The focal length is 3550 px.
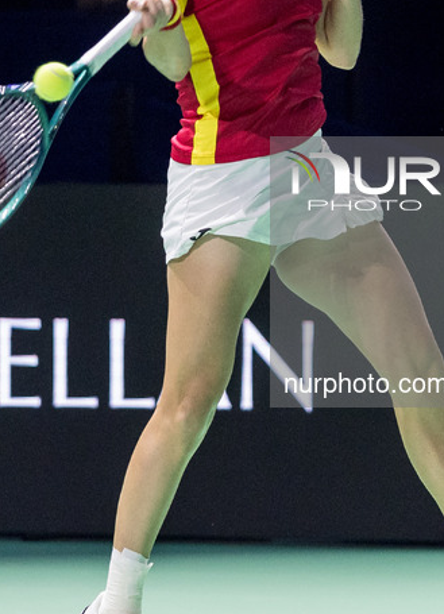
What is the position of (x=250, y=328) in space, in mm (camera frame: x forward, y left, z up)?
(10517, -84, -64)

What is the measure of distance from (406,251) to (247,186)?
3.65m

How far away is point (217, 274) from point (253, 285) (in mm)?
143

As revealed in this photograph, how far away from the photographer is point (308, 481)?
10.6 m

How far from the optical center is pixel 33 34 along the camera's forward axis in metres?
13.6

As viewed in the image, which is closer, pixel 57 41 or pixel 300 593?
pixel 300 593

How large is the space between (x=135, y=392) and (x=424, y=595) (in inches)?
60.6

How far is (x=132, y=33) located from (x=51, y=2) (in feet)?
29.6

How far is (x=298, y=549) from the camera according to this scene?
10.6m

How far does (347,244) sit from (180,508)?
382cm

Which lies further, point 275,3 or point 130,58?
point 130,58

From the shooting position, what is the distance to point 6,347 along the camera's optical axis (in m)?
10.6

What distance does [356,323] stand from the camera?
22.8ft

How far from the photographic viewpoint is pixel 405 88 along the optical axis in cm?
1418

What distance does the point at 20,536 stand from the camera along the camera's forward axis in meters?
10.9

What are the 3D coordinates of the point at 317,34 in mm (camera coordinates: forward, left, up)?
(7278, -196, 559)

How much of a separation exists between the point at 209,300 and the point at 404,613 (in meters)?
2.35

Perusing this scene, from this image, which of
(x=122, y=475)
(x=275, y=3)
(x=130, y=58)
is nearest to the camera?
(x=275, y=3)

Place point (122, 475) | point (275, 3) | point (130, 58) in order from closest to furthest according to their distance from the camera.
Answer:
point (275, 3), point (122, 475), point (130, 58)

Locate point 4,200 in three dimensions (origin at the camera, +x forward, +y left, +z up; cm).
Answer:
(672, 41, 20)

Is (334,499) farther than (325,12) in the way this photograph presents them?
Yes

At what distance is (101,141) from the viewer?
1199 centimetres

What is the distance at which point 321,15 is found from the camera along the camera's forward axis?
286 inches
